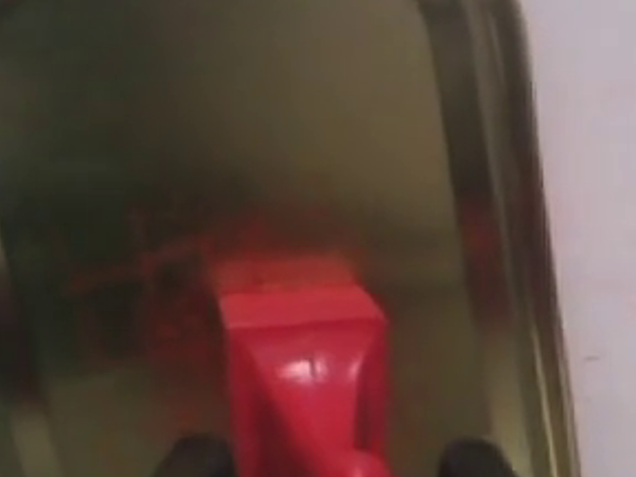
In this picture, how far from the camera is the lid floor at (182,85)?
~5.9 in
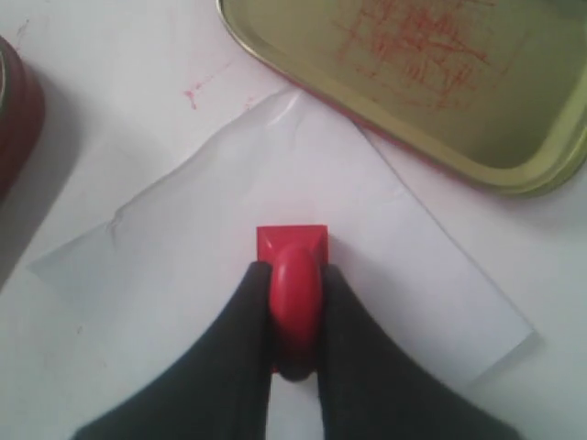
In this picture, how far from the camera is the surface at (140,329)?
~5.5 in
